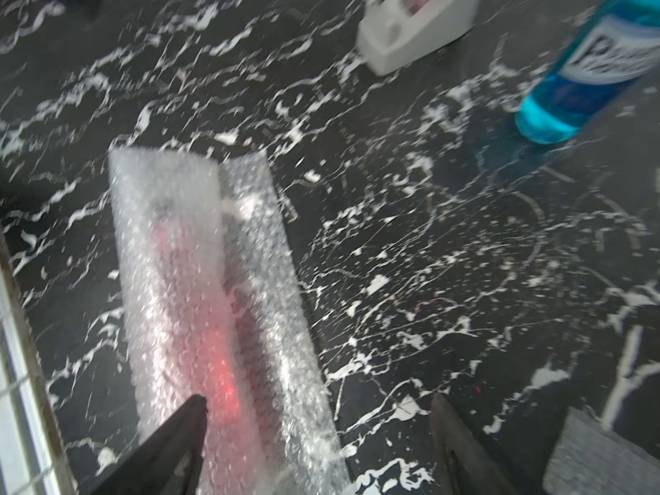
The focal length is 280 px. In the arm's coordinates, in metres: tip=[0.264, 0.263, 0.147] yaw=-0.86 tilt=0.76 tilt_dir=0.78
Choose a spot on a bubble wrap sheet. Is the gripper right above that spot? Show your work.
Bubble wrap sheet: pixel (216, 327)
Where the gripper would land: (332, 368)
Error right in the image ≈ -0.083 m
Error up in the image ≈ 0.029 m
Image right, in the arm's axes = (cos(yaw), sin(yaw)) = (cos(-0.86), sin(-0.86)) = (0.652, -0.758)
Image up, in the arm's axes = (-sin(yaw), cos(yaw)) = (0.758, 0.652)
Move = error right · image right + error up · image up = -0.083 · (0.652, -0.758) + 0.029 · (0.758, 0.652) = (-0.032, 0.082) m
Target = tip + move = (0.264, 0.263) + (-0.032, 0.082) = (0.232, 0.345) m
Distance to move = √((-0.032)² + 0.082²) = 0.088 m
Lined up (within 0.02 m)? 0.088 ≥ 0.02, so no
